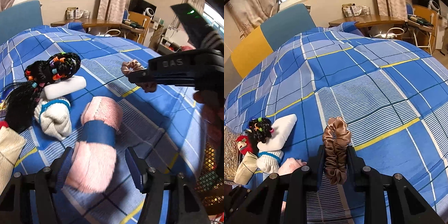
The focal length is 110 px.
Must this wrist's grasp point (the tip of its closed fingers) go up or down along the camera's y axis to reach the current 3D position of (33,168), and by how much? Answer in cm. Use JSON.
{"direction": "down", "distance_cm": 2.9}

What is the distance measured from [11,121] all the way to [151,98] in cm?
27.1

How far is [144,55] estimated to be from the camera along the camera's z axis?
15.05 inches

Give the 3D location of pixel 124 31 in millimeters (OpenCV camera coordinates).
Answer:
(234, -1235, 1270)

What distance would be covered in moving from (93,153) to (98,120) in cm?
4.0

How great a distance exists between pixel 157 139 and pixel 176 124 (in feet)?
0.23

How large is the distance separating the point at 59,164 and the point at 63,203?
0.214ft

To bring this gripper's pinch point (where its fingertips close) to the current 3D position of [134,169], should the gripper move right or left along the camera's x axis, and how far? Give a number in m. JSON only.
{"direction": "right", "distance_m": 0.037}

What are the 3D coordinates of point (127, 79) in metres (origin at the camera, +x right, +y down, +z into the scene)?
(0.040, -0.081, 0.252)

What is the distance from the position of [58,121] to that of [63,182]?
0.07m

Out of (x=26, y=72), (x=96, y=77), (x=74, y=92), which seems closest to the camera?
(x=26, y=72)

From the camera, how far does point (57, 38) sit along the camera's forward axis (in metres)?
0.30

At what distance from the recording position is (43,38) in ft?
0.89

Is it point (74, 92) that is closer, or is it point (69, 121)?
point (69, 121)

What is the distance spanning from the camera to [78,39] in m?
0.34

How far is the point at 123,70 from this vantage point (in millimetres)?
181

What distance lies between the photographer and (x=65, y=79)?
0.12 metres

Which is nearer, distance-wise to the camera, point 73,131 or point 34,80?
point 34,80

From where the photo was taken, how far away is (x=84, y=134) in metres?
0.11

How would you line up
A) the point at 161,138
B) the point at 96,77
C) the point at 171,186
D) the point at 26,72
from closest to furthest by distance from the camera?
the point at 171,186 → the point at 26,72 → the point at 161,138 → the point at 96,77

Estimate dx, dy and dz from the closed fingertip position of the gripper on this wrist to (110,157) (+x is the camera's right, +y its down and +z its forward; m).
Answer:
(0.015, 0.002, -0.023)

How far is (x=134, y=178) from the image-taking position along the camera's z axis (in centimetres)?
7.7

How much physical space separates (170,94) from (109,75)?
0.17 metres

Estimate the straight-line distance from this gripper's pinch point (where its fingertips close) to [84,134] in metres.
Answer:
0.03

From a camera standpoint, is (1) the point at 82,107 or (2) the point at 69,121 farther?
(1) the point at 82,107

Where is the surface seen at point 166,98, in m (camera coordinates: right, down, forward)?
(0.138, -0.037, 0.242)

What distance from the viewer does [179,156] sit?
154 mm
